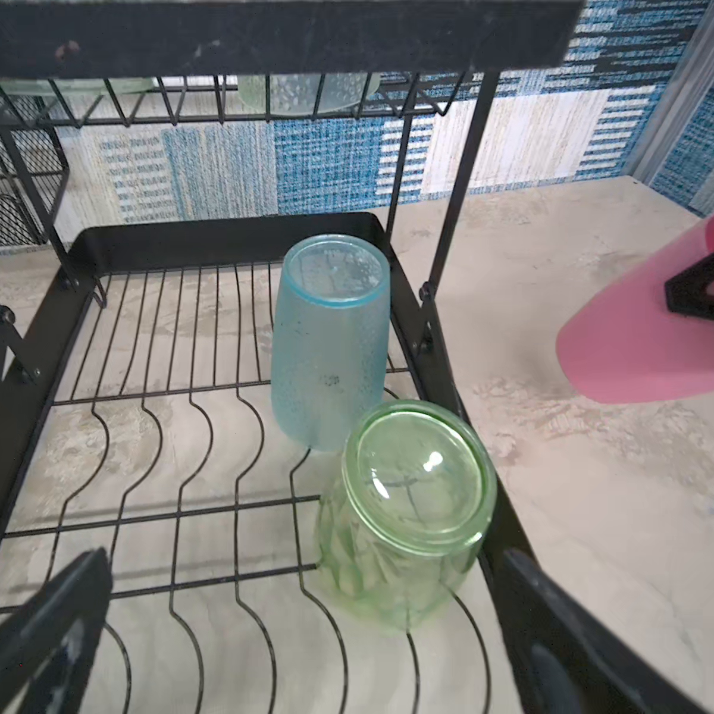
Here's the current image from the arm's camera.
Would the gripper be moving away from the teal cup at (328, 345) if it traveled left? Yes.
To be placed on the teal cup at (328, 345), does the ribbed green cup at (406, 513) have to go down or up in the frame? up
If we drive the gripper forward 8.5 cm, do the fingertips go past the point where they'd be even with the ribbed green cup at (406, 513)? Yes.
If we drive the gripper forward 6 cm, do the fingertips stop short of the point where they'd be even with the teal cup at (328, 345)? Yes.
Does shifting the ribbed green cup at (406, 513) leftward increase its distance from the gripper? No.
